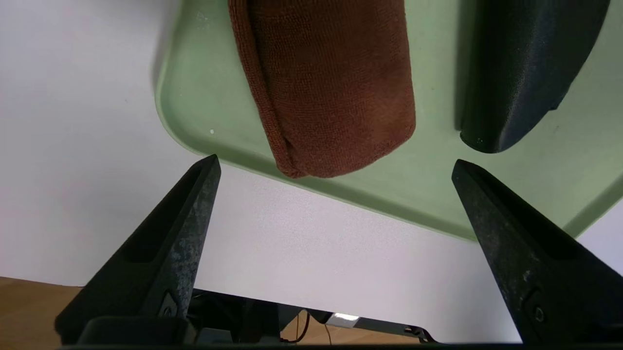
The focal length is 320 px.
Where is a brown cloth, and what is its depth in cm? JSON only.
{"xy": [323, 49], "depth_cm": 12.5}
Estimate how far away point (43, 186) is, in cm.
20.6
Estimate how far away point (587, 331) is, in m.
0.06
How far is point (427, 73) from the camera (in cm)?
20.1
